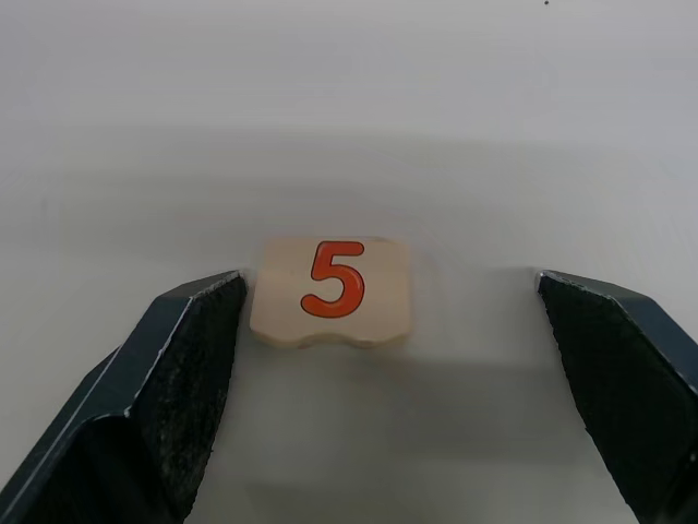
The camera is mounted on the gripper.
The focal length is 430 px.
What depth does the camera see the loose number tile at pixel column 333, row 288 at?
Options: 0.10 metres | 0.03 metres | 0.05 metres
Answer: 0.10 metres
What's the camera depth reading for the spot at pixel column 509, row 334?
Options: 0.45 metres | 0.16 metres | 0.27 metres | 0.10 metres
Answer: 0.10 metres
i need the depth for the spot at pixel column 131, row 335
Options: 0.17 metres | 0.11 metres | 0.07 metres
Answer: 0.07 metres
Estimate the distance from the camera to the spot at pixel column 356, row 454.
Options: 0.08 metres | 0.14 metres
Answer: 0.08 metres
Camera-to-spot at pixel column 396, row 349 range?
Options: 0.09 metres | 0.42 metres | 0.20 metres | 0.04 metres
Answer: 0.09 metres
